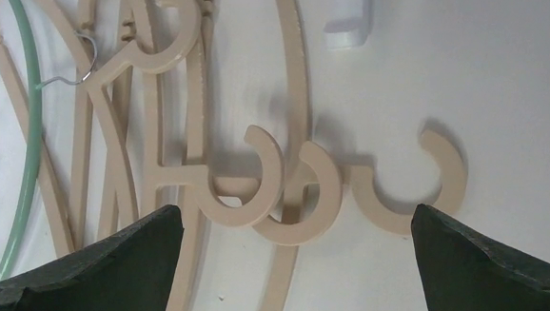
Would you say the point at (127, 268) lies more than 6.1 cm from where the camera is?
Yep.
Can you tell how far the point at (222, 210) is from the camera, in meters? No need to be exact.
I'd say 0.31 m.
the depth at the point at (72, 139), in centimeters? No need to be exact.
Depth: 40 cm.
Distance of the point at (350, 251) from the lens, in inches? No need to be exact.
That's 12 in.
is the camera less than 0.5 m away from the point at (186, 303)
Yep.
